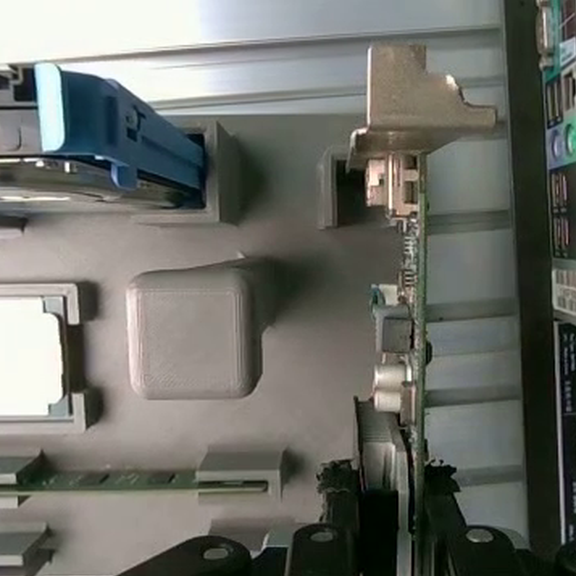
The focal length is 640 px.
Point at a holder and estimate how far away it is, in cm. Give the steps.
Position in the image: (196, 333)
Opposite edges: (191, 267), (197, 400)
Size in pixels = √((197 − 191)² + (400 − 267)²) = 133 px
Physical size ≈ 3.0 cm
Distance = focal length × physical size / size in pixels = 640 × 3.0 / 133 = 14.4 cm
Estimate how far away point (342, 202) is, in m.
0.268
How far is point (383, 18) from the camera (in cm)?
27.3
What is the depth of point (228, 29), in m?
0.274
